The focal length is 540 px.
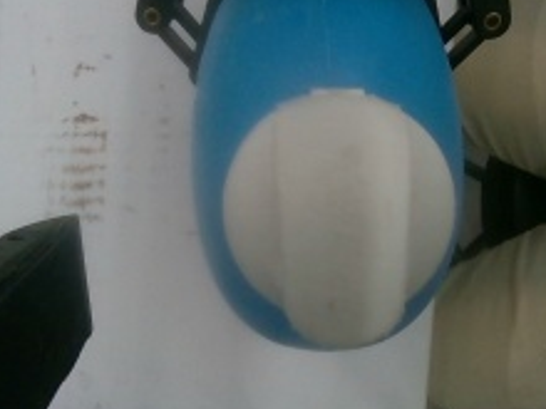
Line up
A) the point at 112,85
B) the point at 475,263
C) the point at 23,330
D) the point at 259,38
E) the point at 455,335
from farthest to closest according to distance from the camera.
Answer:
1. the point at 475,263
2. the point at 455,335
3. the point at 112,85
4. the point at 259,38
5. the point at 23,330

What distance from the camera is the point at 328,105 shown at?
0.081 meters

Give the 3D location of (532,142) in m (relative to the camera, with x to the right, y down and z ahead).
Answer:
(0.243, -0.058, 0.506)

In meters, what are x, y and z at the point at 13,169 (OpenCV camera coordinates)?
(-0.180, -0.024, 0.371)

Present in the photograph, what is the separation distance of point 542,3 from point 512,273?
24.9cm

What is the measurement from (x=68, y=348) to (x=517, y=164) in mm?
536

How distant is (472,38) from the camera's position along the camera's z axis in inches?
6.39

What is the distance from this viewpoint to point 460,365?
0.503 metres

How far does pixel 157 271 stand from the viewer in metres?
0.371

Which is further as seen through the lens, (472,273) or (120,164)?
(472,273)

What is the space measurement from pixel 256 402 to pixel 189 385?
0.048 m

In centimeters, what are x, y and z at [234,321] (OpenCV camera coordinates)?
(-2.7, 8.0, 37.2)

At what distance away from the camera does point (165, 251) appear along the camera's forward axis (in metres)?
0.370

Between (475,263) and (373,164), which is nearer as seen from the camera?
(373,164)

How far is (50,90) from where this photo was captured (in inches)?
14.47

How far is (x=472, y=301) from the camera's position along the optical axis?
1.678 feet

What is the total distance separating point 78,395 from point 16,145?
18.1 cm

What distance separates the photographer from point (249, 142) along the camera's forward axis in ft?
0.278

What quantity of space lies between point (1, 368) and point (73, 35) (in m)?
0.340

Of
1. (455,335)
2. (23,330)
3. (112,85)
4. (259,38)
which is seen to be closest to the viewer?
(23,330)

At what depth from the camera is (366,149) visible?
7.8 centimetres

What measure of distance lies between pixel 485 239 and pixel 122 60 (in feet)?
1.502

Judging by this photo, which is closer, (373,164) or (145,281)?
(373,164)
